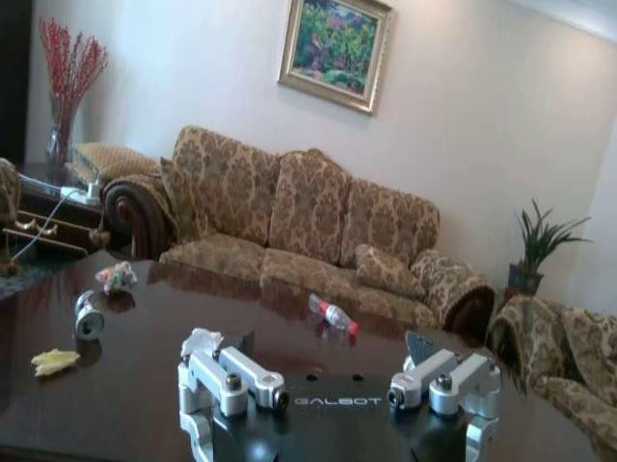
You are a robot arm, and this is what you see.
**Okay, point (412, 143) versus point (4, 176): which one's closer to the camera?**
point (4, 176)

**the camera and point (477, 101) less than 2 meters apart? (Y/N)**
N.

**In this photo, does point (579, 282) lie less than 2.2 meters from the point the shot was taken from? (Y/N)**
N.

**Could you estimate how far point (287, 106) is from the camera, in m?**
2.5

**Could you estimate how far point (161, 26) is from the camera, in m?**
2.4

**Taking depth into account, what's the distance between point (412, 143) and point (4, 176), in m?**
2.5

**Report the depth value at point (504, 31). I need it in m.**
2.6

**Determine the distance from point (477, 101) to point (579, 282). I need it in m.**
1.6

